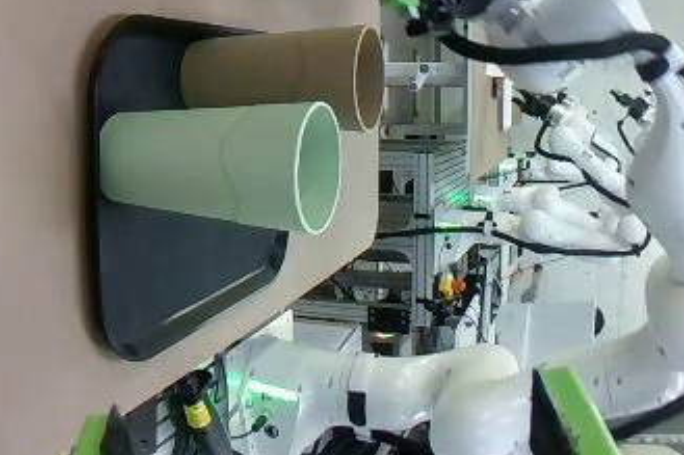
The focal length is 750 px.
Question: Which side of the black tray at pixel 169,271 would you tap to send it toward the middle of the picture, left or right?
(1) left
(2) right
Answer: (1)

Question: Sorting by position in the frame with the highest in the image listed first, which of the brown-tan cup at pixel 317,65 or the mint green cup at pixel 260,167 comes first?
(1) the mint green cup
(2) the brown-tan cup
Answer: (2)

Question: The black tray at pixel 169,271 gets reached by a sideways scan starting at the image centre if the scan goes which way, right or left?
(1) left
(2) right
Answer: (1)

